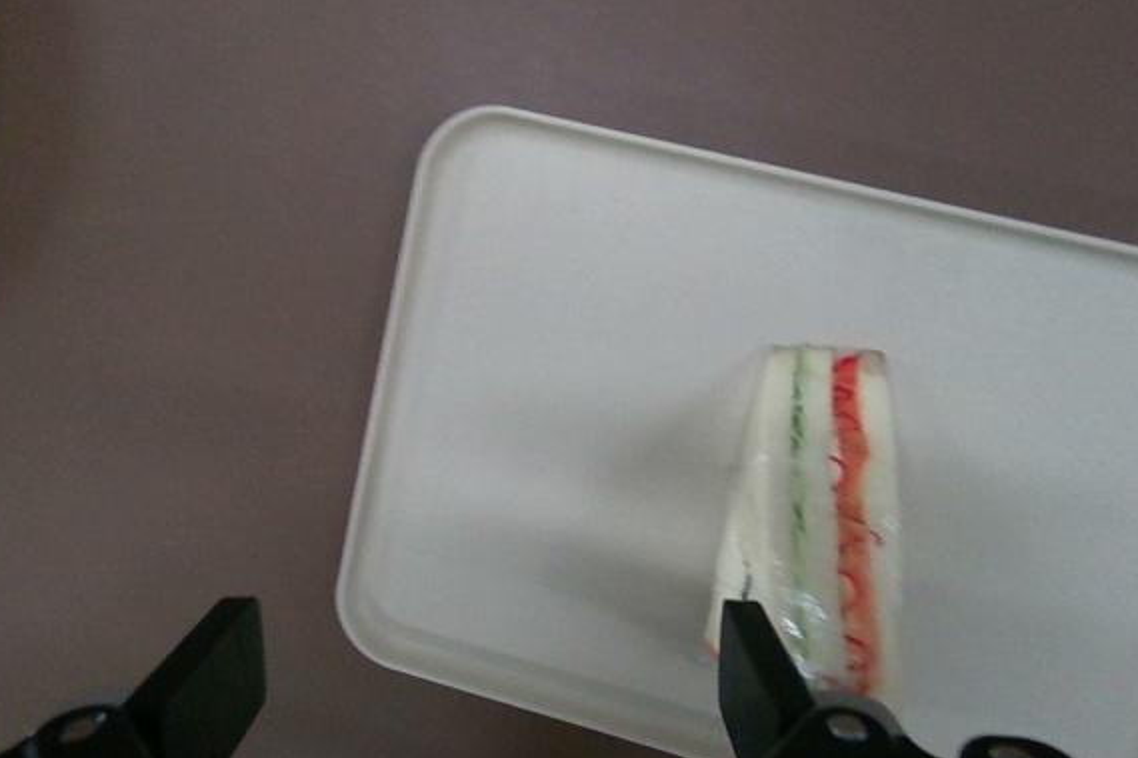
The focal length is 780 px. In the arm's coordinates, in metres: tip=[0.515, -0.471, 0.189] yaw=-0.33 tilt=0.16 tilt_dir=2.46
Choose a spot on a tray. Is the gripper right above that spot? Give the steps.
Tray: pixel (597, 285)
Going straight down, the gripper lands at: (587, 429)
Gap right in the image ≈ 0.005 m
Gap up in the image ≈ 0.064 m
Image right, in the arm's axes = (cos(yaw), sin(yaw)) = (cos(-0.33), sin(-0.33)) = (0.946, -0.324)
Image up, in the arm's axes = (-sin(yaw), cos(yaw)) = (0.324, 0.946)
Move = gap right × image right + gap up × image up = 0.005 × (0.946, -0.324) + 0.064 × (0.324, 0.946) = (0.025, 0.059) m
New position = tip + move = (0.515, -0.471) + (0.025, 0.059) = (0.540, -0.412) m
Distance to move = √(0.025² + 0.059²) = 0.064 m
Lined up (within 0.02 m)? 0.064 ≥ 0.02, so no
